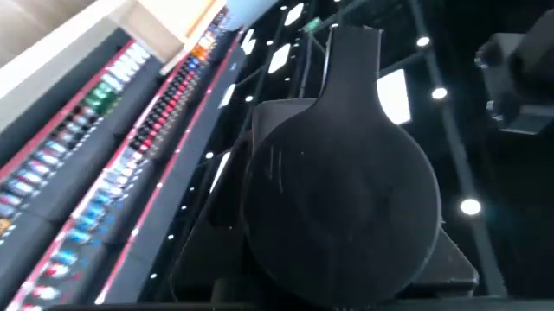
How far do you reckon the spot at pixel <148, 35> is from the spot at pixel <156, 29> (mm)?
~36 mm
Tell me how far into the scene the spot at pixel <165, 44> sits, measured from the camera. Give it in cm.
Close to 83.2 cm.
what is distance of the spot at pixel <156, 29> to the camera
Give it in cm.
About 80.5 cm from the camera.
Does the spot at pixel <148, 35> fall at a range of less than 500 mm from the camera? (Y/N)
N.
